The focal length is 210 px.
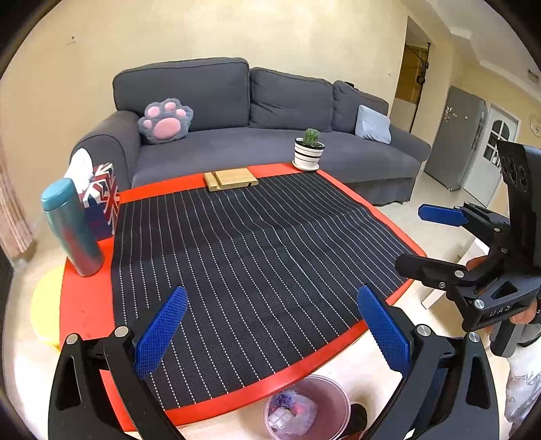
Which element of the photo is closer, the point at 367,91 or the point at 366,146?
the point at 366,146

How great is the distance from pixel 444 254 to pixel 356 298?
1438 mm

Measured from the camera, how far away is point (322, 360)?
0.218 metres

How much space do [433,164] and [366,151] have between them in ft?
8.528

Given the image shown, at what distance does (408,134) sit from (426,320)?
5.096ft

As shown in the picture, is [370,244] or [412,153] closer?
[370,244]

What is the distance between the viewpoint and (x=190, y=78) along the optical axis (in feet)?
2.635

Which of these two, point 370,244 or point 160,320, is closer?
point 160,320

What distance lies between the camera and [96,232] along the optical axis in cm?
29.1

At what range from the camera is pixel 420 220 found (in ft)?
4.757

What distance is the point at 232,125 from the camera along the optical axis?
3.685 feet

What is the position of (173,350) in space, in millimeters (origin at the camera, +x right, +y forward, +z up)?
(-121, 201, -147)

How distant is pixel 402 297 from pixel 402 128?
3.242m

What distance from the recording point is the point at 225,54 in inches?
39.06

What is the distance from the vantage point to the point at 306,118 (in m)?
1.243

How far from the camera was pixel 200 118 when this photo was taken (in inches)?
38.21

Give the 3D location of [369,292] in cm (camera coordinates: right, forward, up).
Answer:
(5.0, 9.6, -3.3)

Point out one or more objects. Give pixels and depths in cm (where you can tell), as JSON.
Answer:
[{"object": "round purple bin", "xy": [306, 408]}, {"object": "black striped mat", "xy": [250, 257], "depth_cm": 33.6}, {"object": "wooden stand", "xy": [232, 179], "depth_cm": 50.4}, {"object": "potted cactus", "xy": [309, 152], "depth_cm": 58.9}, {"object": "red table", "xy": [81, 305]}, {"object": "Union Jack tissue box", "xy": [101, 200], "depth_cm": 27.6}]
